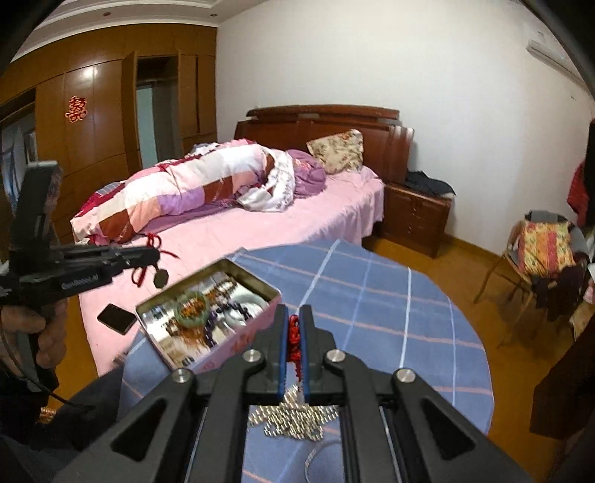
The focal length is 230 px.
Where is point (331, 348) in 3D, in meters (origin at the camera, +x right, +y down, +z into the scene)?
(0.017, 0.038, 0.085)

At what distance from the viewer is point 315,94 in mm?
1868

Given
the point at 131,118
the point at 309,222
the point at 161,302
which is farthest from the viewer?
the point at 131,118

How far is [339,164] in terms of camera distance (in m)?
1.59

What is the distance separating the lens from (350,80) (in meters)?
1.60

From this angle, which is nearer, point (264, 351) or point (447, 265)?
point (264, 351)

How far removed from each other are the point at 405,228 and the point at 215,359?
1.69 metres

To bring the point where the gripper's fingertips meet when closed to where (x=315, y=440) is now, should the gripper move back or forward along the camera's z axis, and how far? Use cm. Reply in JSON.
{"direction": "forward", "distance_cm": 6.2}

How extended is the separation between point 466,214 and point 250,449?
7.052 feet

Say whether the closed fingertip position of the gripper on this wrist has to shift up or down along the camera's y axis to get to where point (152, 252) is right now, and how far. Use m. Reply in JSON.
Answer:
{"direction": "up", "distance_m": 0.038}

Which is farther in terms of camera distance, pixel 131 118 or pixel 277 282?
pixel 131 118

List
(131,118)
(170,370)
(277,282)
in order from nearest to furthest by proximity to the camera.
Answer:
(170,370) → (277,282) → (131,118)

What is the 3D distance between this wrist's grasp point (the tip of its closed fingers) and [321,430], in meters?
0.18

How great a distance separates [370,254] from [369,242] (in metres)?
1.30

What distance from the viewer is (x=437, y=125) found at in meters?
1.36

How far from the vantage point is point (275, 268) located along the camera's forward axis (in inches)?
18.04

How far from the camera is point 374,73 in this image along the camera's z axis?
4.714 ft

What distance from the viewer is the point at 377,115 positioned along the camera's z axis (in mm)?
1537

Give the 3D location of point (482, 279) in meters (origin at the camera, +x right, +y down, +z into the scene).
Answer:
(1.485, 0.198, 1.290)

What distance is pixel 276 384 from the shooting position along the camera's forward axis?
0.224 ft

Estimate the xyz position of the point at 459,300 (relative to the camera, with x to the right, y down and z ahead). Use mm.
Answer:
(1095, 300, 1150)

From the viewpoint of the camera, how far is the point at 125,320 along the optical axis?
488 millimetres

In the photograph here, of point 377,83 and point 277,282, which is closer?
point 277,282

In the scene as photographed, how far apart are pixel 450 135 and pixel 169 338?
2.13 meters

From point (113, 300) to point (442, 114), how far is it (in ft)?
7.64

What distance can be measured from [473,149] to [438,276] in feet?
3.63

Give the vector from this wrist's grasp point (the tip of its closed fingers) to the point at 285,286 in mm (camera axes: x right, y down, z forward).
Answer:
(-10, 23, 289)
